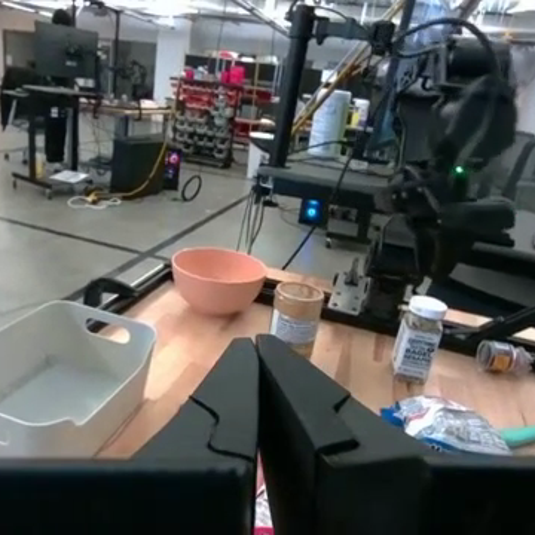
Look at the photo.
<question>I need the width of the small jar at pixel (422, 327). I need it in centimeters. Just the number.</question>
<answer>5.0</answer>
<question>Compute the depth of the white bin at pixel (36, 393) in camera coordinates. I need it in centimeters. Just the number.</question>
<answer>51.3</answer>
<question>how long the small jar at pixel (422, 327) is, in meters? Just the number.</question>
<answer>0.115</answer>
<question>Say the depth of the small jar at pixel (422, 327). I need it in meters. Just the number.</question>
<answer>0.601</answer>
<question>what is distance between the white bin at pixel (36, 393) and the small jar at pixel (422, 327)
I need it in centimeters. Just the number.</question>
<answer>46.5</answer>
